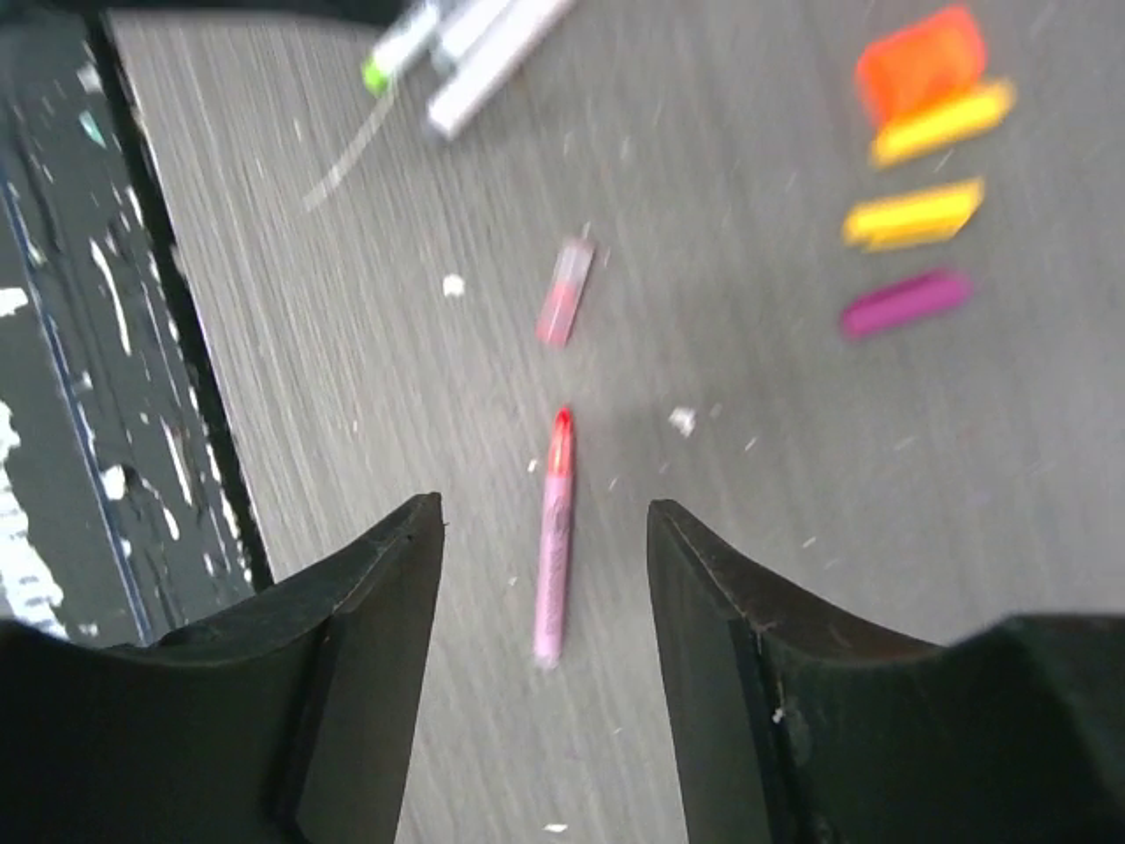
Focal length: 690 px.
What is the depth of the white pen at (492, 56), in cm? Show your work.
Real span ≈ 1.6 cm
Edge pixels: (478, 44), (511, 73)
Apparent span = √((511 - 478)² + (73 - 44)²) = 44 px
Distance = focal length · real span / apparent span = 690 · 1.6 / 44 = 25.1 cm
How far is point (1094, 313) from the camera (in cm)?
24.2
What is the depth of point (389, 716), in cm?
10.6
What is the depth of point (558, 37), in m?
0.262
